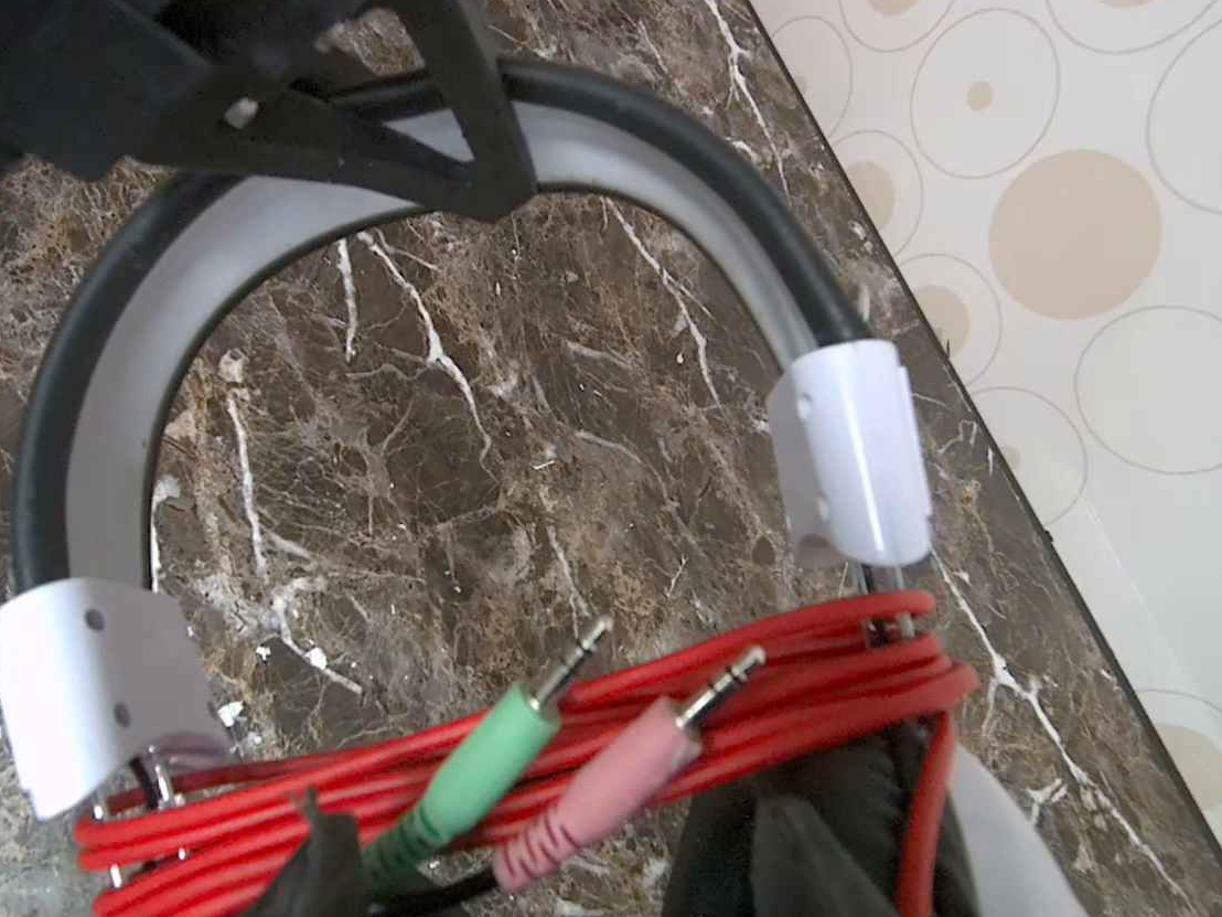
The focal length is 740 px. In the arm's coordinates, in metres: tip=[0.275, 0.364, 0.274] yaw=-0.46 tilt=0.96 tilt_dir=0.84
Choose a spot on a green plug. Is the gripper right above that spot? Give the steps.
Green plug: at (493, 761)
Where the gripper would land: (520, 836)
Gap right in the image ≈ -0.004 m
Gap up in the image ≈ 0.009 m
Image right, in the arm's axes = (cos(yaw), sin(yaw)) = (cos(-0.46), sin(-0.46)) = (0.896, -0.444)
Image up, in the arm's axes = (-sin(yaw), cos(yaw)) = (0.444, 0.896)
Move = gap right × image right + gap up × image up = -0.004 × (0.896, -0.444) + 0.009 × (0.444, 0.896) = (0.000, 0.010) m
Target = tip + move = (0.275, 0.364) + (0.000, 0.010) = (0.275, 0.374) m
Length of the move = √(0.000² + 0.010²) = 0.010 m
Lined up (within 0.02 m)? 0.010 < 0.02, so yes
